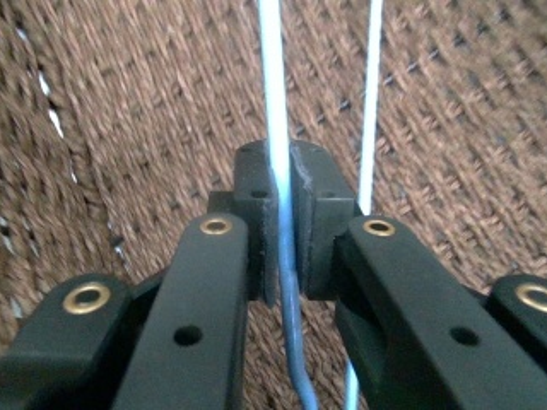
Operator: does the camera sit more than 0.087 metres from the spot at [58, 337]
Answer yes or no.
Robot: no
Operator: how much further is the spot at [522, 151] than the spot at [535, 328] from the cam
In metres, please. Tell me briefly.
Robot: Around 0.108 metres deeper.
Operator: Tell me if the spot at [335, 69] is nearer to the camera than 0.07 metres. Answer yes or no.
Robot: no
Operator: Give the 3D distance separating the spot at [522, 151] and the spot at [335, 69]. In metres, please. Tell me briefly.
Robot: Just about 0.089 metres.
